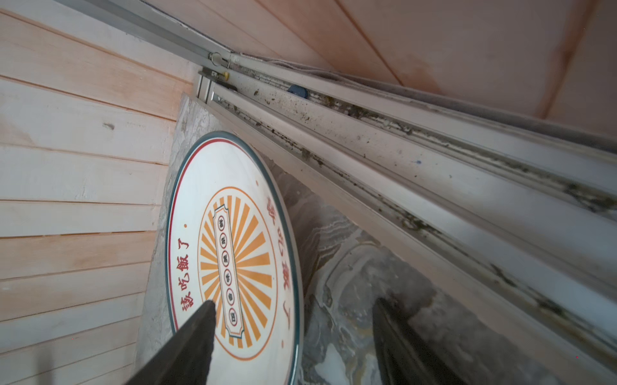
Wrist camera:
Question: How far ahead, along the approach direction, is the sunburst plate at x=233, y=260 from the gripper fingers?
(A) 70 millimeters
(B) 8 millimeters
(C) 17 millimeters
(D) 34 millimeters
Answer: A

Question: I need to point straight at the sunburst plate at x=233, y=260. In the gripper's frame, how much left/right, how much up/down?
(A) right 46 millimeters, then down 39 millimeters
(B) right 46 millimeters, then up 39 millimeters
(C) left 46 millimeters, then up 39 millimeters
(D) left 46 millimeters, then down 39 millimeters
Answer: D

